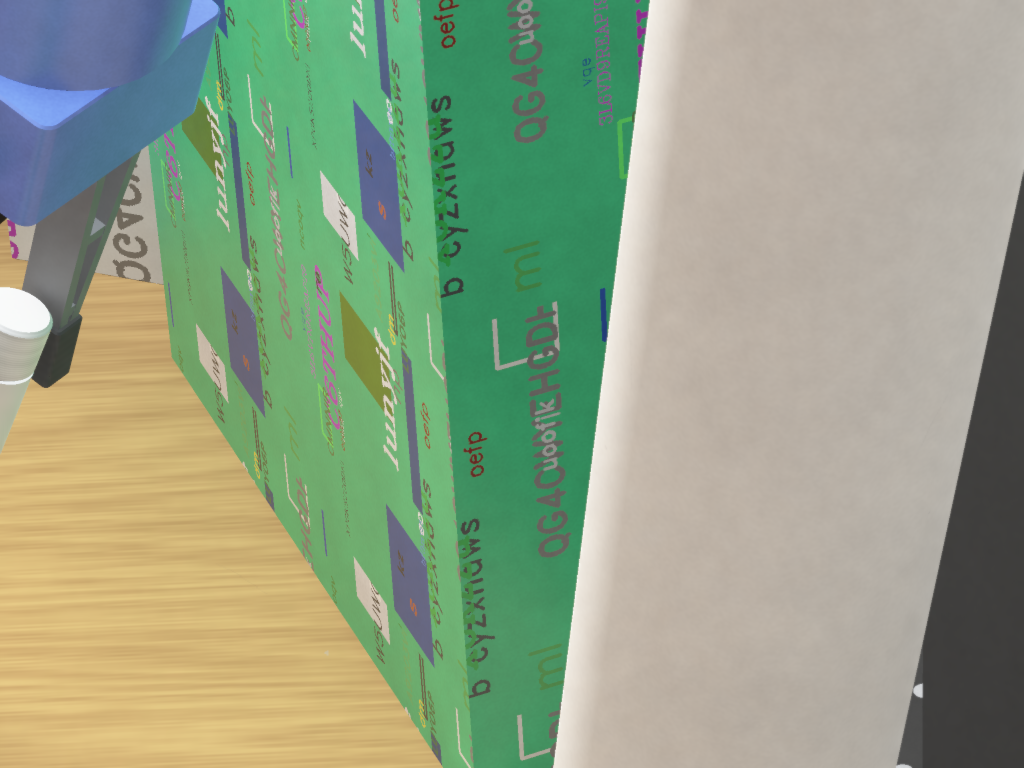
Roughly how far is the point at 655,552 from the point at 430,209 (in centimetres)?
38.0

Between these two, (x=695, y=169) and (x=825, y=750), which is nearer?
(x=695, y=169)

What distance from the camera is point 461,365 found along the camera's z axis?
3.570 feet

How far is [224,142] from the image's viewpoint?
121.6 centimetres

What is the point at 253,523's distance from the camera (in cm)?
126.9

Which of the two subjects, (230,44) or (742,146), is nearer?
(742,146)

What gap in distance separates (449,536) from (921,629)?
1.341 ft

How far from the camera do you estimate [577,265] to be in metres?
1.086

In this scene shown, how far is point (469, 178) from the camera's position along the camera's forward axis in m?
1.061

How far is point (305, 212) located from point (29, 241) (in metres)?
0.228

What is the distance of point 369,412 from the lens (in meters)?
1.157

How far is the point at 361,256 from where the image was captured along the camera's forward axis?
3.695ft

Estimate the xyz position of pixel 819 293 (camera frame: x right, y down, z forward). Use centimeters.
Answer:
(4.1, -1.2, 63.9)

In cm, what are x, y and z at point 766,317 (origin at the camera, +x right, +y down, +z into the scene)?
(3.5, -0.9, 64.5)

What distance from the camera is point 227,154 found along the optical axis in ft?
3.990

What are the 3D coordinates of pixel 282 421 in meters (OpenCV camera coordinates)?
(-0.060, 0.010, 1.237)

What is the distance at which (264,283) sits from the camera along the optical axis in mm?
1217

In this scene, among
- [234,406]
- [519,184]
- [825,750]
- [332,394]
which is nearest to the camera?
[825,750]

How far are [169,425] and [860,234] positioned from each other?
0.691 meters

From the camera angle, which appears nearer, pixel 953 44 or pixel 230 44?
pixel 953 44

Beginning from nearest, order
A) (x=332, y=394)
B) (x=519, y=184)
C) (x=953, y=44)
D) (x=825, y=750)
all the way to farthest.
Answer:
(x=953, y=44), (x=825, y=750), (x=519, y=184), (x=332, y=394)

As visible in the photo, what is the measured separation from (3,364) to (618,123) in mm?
152

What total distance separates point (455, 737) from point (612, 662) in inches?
17.77
